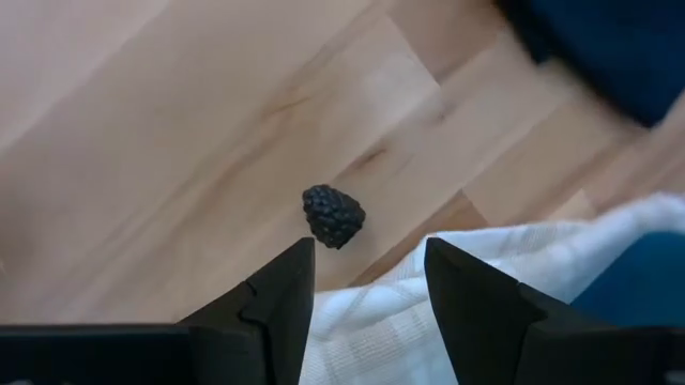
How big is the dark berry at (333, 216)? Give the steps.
Physical size ≈ 2.7 cm
Opposite edges: (307, 190), (352, 235)
Apparent size = sqrt((352 - 307)^2 + (235 - 190)^2) = 64 px
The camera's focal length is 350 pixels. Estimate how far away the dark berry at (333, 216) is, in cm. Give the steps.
Depth = focal length * physical size / apparent size = 350 * 2.7 / 64 = 14.8 cm
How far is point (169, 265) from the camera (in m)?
0.149
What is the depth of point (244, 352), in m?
0.049
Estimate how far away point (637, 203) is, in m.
0.173
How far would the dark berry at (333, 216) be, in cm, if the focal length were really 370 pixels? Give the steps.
Depth = focal length * physical size / apparent size = 370 * 2.7 / 64 = 15.6 cm
